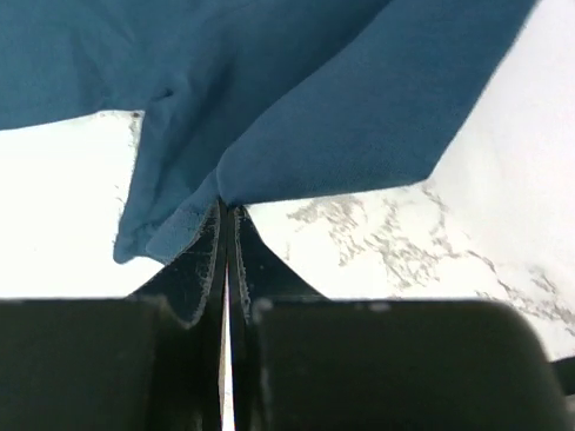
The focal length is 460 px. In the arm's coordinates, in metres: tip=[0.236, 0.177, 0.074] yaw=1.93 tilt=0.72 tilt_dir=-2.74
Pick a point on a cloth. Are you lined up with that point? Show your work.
Cloth: pixel (305, 26)
Spot straight below the gripper: (231, 196)
Gap right in the image ≈ 0.032 m
Gap up in the image ≈ 0.067 m
Image right, in the arm's axes = (cos(yaw), sin(yaw)) = (cos(1.93), sin(1.93)) = (-0.352, 0.936)
Image up, in the arm's axes = (-sin(yaw), cos(yaw)) = (-0.936, -0.352)
Move = gap right * image right + gap up * image up = 0.032 * (-0.352, 0.936) + 0.067 * (-0.936, -0.352) = (-0.074, 0.006) m
Target = tip + move = (0.236, 0.177) + (-0.074, 0.006) = (0.162, 0.183) m
Length of the move = sqrt((-0.074)^2 + 0.006^2) = 0.074 m
Lined up (within 0.02 m)? 0.074 >= 0.02, so no
